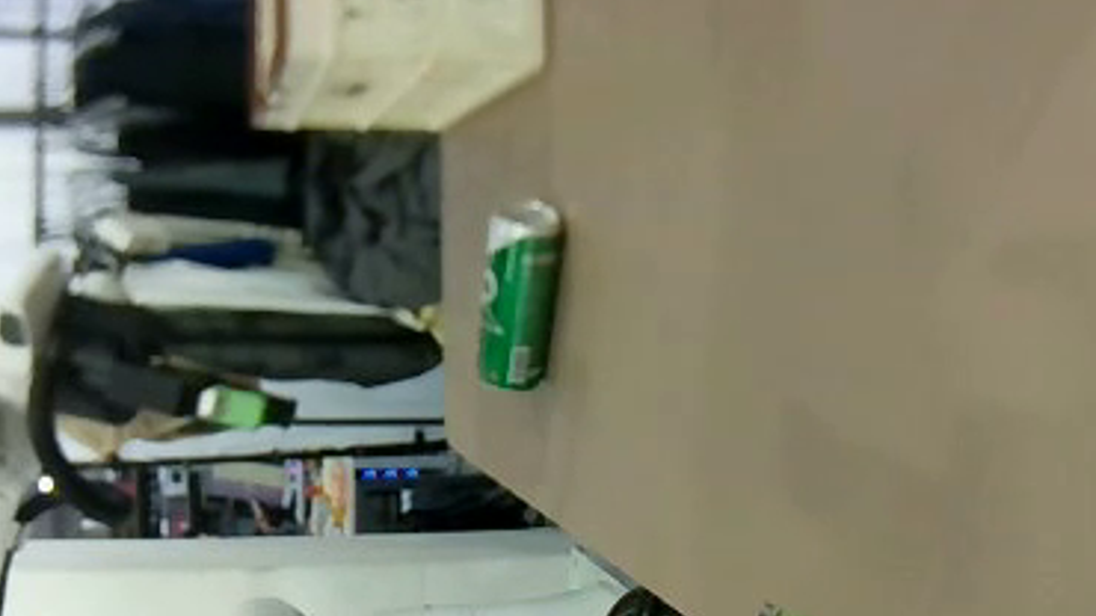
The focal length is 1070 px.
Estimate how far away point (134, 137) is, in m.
2.01
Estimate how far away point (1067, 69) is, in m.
0.28
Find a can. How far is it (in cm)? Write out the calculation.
Location: (528, 229)
Edges: (510, 389), (528, 204)
Apparent span = √((528 − 510)² + (389 − 204)²) = 186 px
Actual span ≈ 14.2 cm
Distance = focal length × actual span ÷ apparent span = 1070 × 14.2 ÷ 186 = 81.7 cm
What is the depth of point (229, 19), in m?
1.96
